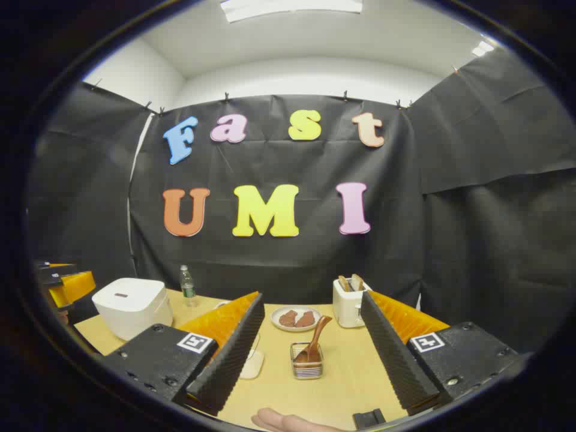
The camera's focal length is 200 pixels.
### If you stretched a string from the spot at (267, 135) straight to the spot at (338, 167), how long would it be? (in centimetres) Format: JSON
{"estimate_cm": 47.3}

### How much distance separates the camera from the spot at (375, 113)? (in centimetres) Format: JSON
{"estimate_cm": 104.6}

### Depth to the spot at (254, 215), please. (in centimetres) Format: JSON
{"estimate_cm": 102.2}

